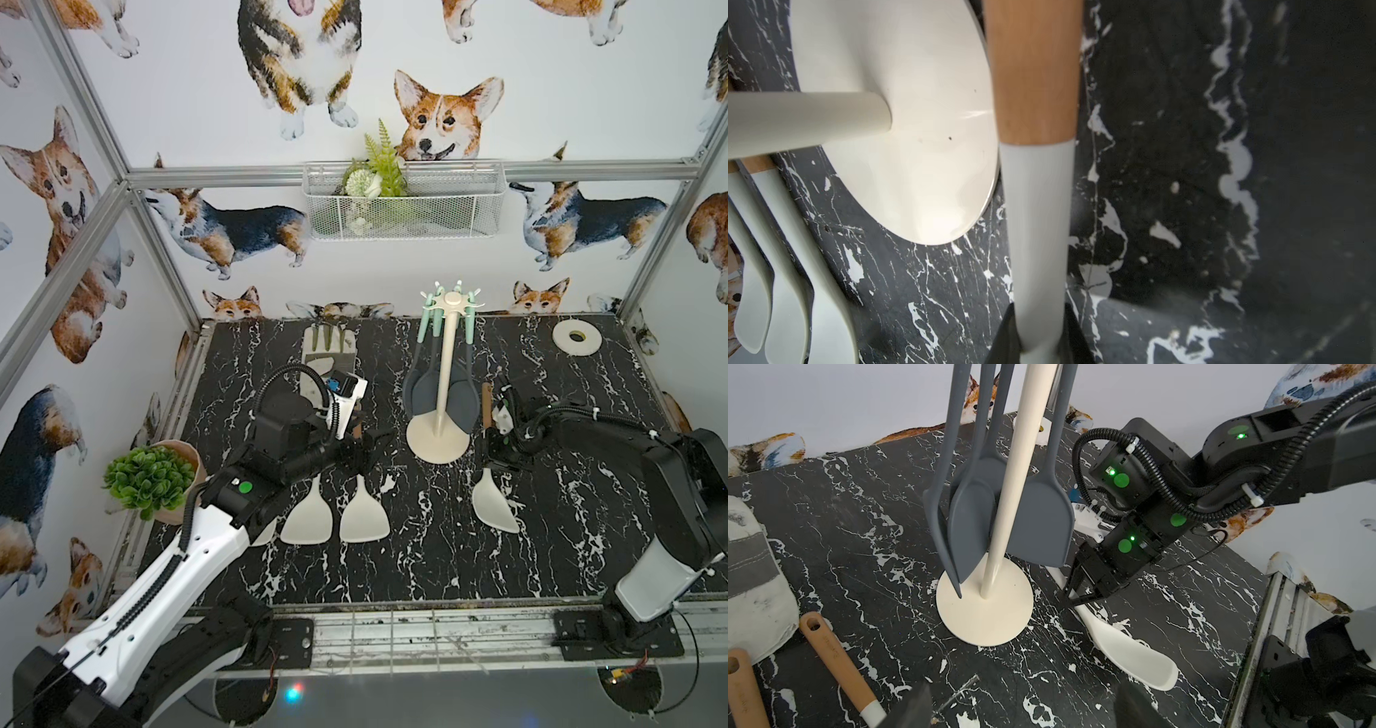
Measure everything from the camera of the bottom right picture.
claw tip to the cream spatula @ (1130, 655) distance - 305 mm
